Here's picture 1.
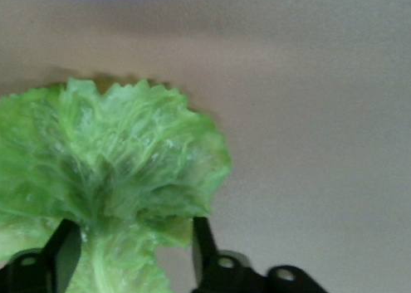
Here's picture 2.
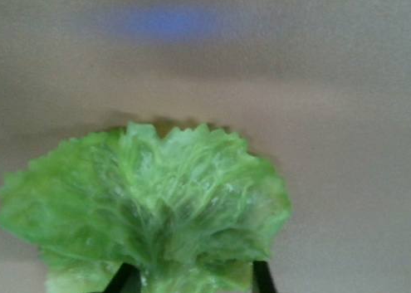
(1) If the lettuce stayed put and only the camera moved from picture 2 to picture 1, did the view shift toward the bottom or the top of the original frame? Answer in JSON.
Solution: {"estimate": "the bottom"}
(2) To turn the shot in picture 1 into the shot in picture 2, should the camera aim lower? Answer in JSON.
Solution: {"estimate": "no"}
